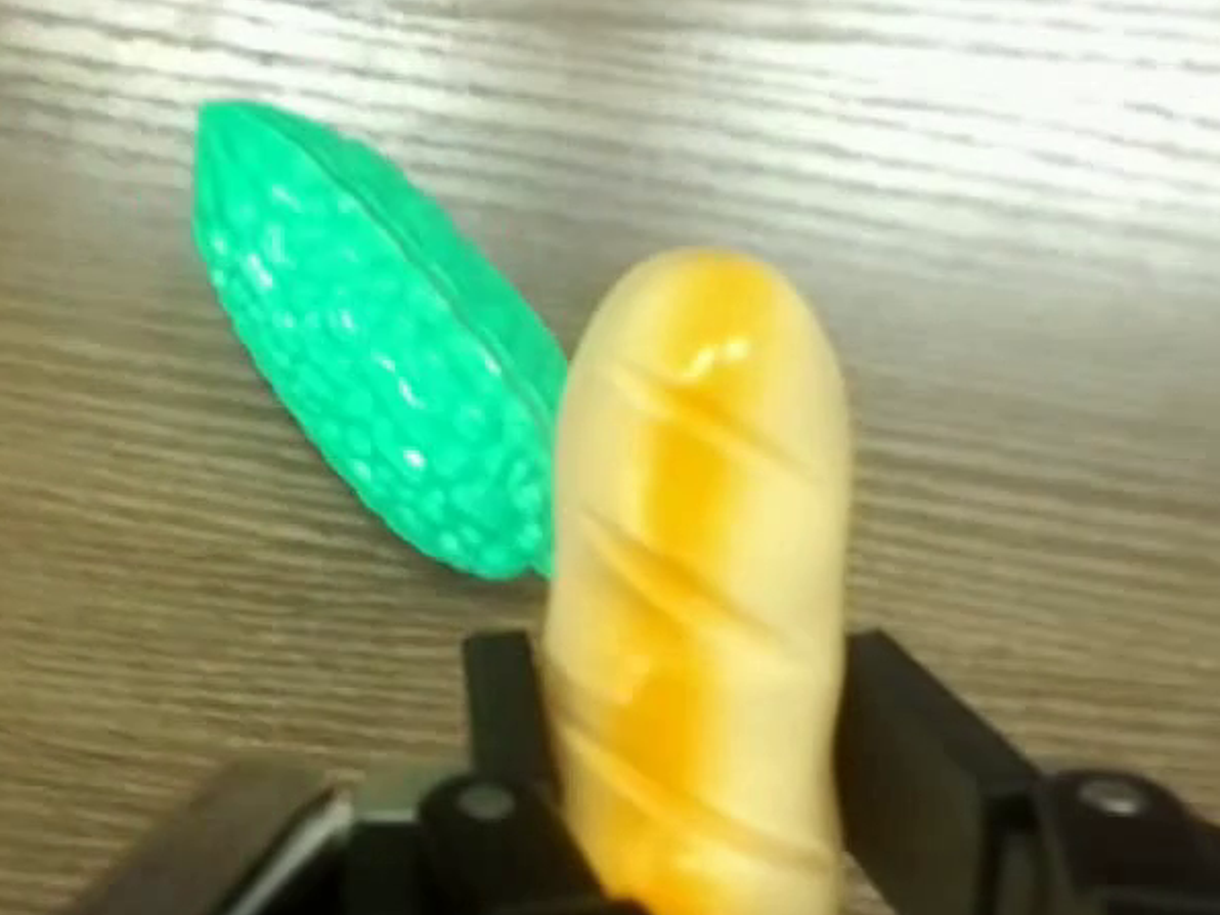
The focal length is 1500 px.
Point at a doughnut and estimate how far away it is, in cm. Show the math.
Position in the image: (701, 654)
Edges: (541, 647), (843, 656)
Apparent size = √((843 − 541)² + (656 − 647)²) = 302 px
Actual size ≈ 3.1 cm
Depth = focal length × actual size / apparent size = 1500 × 3.1 / 302 = 15.4 cm
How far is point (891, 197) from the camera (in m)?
0.271
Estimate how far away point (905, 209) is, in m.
0.271
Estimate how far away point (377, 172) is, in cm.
24.6
